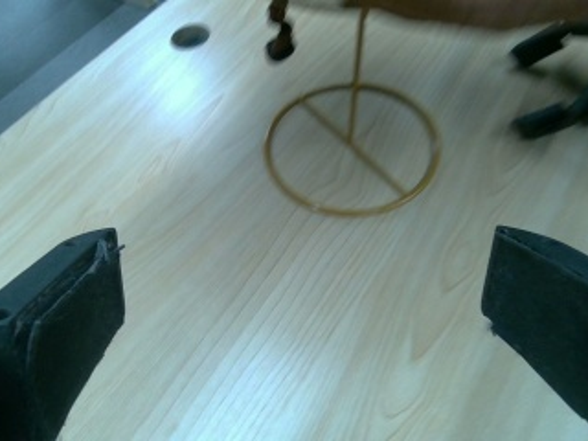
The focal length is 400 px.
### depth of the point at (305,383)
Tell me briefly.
11.1 inches, roughly.

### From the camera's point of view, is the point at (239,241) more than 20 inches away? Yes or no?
No

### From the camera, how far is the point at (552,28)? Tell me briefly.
15.7 inches.

